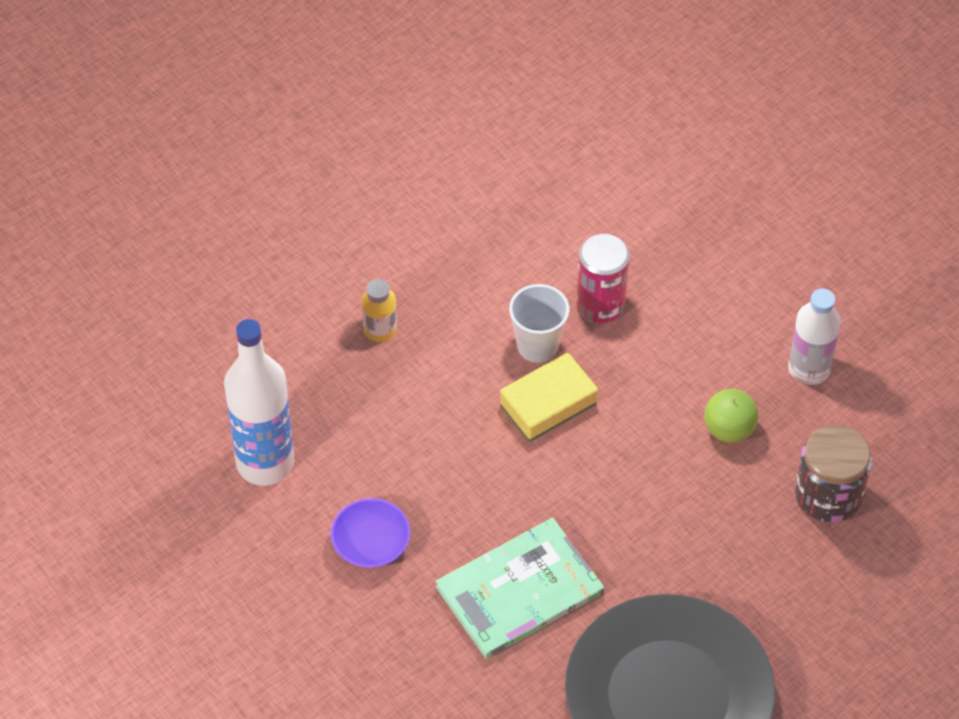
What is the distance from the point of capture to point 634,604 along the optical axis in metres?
3.185

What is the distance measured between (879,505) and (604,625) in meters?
0.406

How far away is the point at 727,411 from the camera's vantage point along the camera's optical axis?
3297 millimetres

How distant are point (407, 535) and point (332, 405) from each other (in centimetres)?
23.5

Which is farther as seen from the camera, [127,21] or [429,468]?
[127,21]

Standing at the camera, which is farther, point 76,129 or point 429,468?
point 76,129

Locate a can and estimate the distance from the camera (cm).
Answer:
[602,278], 335.7 cm

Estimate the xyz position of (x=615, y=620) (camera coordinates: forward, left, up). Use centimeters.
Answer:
(317.6, -16.9, -32.3)

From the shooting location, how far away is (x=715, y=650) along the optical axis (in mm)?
3167

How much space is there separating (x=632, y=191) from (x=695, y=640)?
2.324ft

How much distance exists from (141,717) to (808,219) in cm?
115.3

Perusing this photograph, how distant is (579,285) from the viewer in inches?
134.17

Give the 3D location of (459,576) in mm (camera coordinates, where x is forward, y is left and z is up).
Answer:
(3215, 25, -272)

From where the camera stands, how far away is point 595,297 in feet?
11.139

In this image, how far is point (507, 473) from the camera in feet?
10.884

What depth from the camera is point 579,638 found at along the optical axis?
3.155 m

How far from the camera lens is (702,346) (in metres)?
3.428

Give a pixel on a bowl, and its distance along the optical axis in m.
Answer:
(370, 533), 3.262 m

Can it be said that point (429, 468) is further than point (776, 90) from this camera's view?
No
